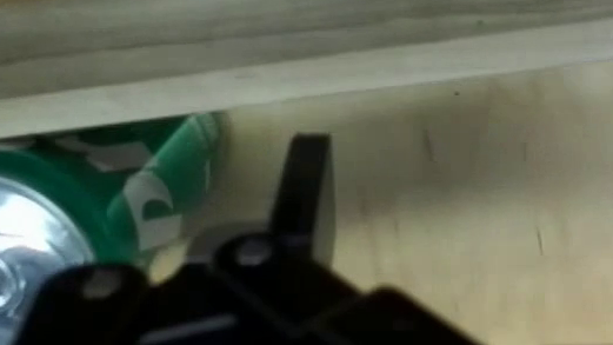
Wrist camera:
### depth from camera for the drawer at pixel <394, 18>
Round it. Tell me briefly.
17 cm.

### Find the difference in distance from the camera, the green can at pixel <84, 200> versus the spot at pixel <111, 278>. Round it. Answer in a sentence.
The green can at pixel <84, 200> is 9 cm farther back.

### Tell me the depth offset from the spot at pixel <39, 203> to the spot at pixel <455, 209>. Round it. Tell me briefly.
Looks like 10 cm.

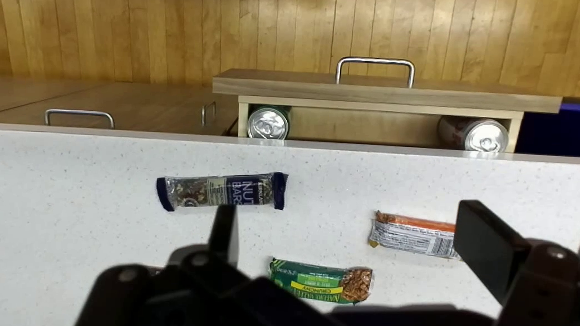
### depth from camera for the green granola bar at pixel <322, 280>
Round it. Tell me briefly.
52 cm.

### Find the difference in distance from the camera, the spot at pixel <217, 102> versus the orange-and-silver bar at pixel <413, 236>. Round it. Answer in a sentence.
The spot at pixel <217, 102> is 47 cm farther back.

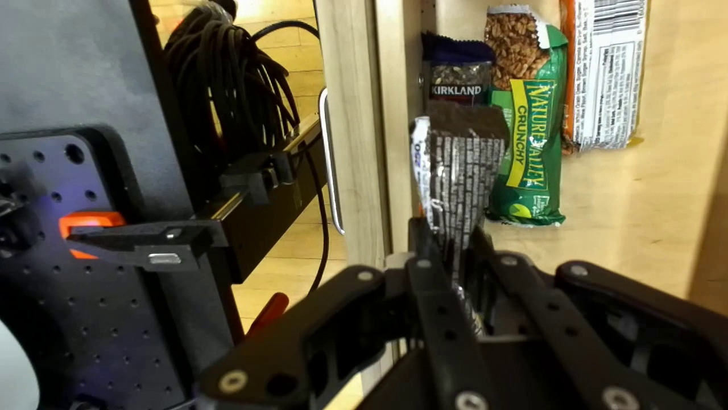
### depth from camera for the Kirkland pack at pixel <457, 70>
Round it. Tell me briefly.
25 cm.

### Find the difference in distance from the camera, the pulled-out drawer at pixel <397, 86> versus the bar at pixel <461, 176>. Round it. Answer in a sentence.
The pulled-out drawer at pixel <397, 86> is 5 cm farther back.

